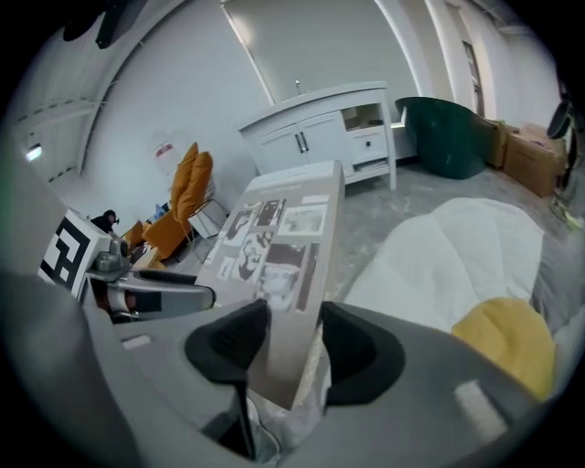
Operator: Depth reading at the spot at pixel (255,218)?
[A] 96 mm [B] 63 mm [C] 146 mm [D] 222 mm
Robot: [C]
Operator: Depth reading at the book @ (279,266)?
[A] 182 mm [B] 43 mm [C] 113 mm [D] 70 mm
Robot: [C]
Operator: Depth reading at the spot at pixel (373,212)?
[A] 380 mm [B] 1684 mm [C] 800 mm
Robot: [C]
